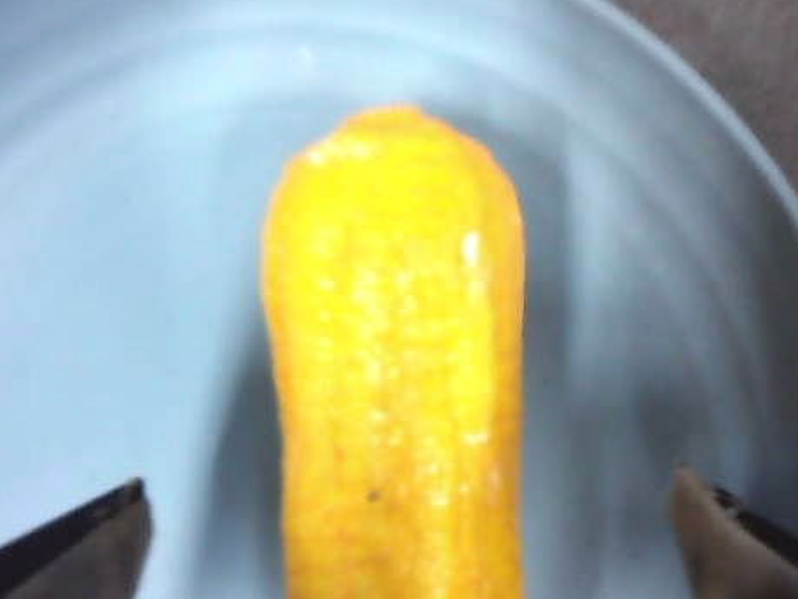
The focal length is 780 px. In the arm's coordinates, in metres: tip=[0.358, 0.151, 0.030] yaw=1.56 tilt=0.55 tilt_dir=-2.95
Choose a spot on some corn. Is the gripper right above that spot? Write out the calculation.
Corn: pixel (395, 406)
Spot straight below the gripper: (416, 500)
Error right in the picture ≈ -0.001 m
Error up in the picture ≈ 0.013 m
Picture right, in the arm's axes = (cos(yaw), sin(yaw)) = (cos(1.56), sin(1.56)) = (0.011, 1.000)
Picture up, in the arm's axes = (-sin(yaw), cos(yaw)) = (-1.000, 0.011)
Move = error right × picture right + error up × picture up = -0.001 × (0.011, 1.000) + 0.013 × (-1.000, 0.011) = (-0.013, -0.001) m
New position = tip + move = (0.358, 0.151) + (-0.013, -0.001) = (0.345, 0.150) m
Distance to move = √((-0.013)² + (-0.001)²) = 0.013 m
Lined up (within 0.02 m)? 0.013 < 0.02, so yes
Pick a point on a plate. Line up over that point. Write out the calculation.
Plate: pixel (56, 247)
Spot straight below the gripper: (416, 500)
Error right in the picture ≈ -0.073 m
Error up in the picture ≈ 0.047 m
Picture right, in the arm's axes = (cos(yaw), sin(yaw)) = (cos(1.56), sin(1.56)) = (0.011, 1.000)
Picture up, in the arm's axes = (-sin(yaw), cos(yaw)) = (-1.000, 0.011)
Move = error right × picture right + error up × picture up = -0.073 × (0.011, 1.000) + 0.047 × (-1.000, 0.011) = (-0.048, -0.072) m
New position = tip + move = (0.358, 0.151) + (-0.048, -0.072) = (0.310, 0.079) m
Distance to move = √((-0.048)² + (-0.072)²) = 0.087 m
Lined up before moving (within 0.02 m)? 0.087 ≥ 0.02, so no
